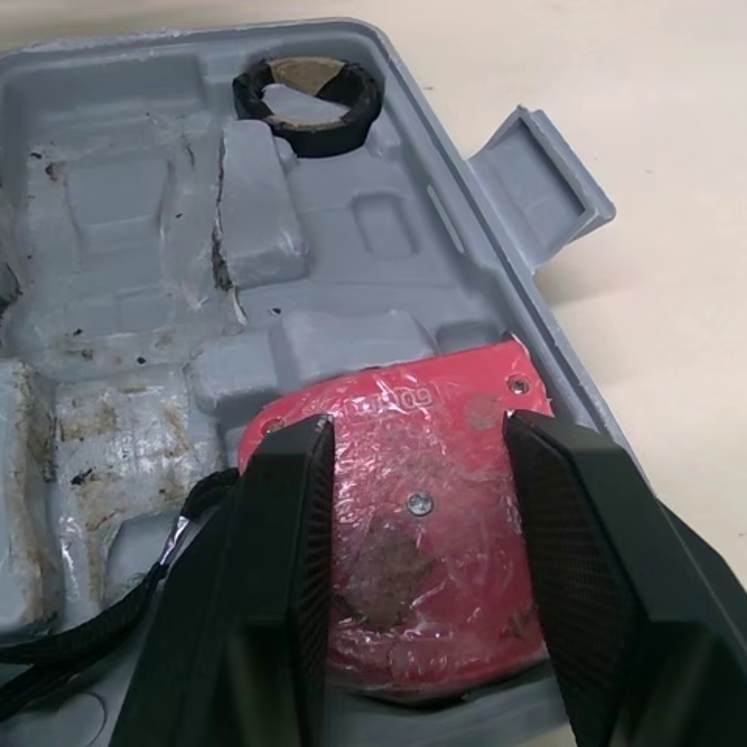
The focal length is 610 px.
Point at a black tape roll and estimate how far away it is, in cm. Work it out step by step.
Location: (329, 78)
Edge pixels: (237, 106), (380, 106)
Span in the image = 380 − 237 = 143 px
True span ≈ 4.3 cm
Distance from the camera = focal length × true span / span in the image = 610 × 4.3 / 143 = 18.3 cm
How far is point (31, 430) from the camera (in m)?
0.116
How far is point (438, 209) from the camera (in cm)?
16.0
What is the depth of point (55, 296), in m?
0.152
